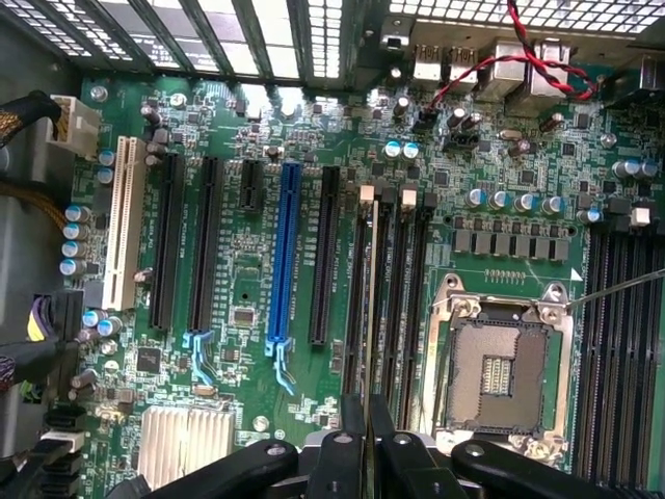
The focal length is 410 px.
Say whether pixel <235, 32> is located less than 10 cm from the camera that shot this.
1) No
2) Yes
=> 1
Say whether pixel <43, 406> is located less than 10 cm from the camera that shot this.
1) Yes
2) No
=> 2
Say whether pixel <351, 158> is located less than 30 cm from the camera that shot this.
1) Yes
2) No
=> 1
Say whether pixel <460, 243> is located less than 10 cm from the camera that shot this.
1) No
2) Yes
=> 1
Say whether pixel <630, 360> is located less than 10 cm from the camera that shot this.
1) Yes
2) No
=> 2
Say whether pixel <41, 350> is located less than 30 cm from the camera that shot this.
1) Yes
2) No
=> 1
